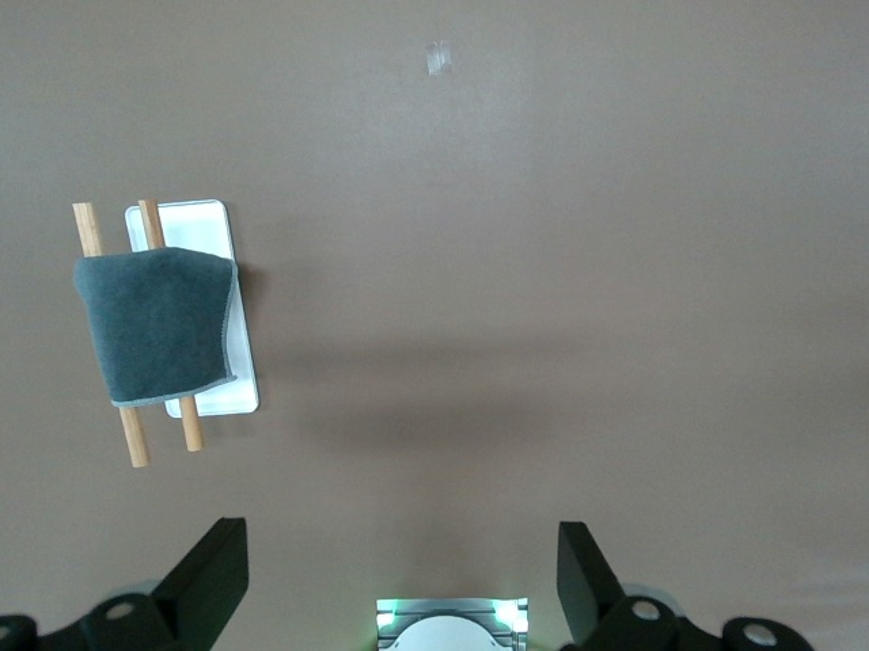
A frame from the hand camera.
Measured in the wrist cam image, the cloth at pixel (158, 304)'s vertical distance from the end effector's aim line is 5.9 cm up.
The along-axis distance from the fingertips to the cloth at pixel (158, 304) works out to 31.2 cm.
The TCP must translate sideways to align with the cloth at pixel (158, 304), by 24.2 cm left.
